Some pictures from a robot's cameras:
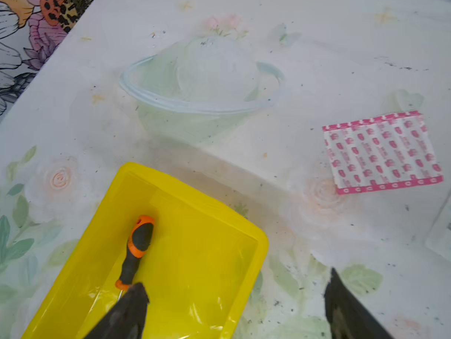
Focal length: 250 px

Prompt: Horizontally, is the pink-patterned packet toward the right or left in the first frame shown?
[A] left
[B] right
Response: [B]

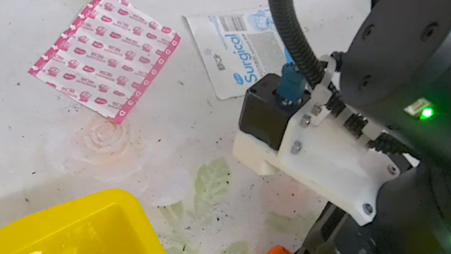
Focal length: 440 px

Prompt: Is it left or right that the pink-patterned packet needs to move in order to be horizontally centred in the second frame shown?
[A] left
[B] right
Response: [B]

